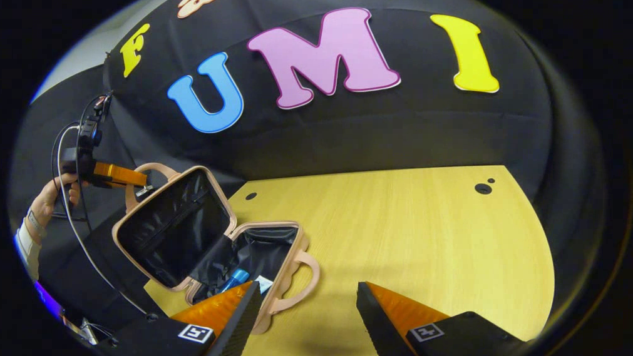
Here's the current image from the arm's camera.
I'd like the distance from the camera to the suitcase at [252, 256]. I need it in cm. 48
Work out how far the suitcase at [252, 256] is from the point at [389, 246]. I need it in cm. 35
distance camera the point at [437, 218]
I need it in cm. 43
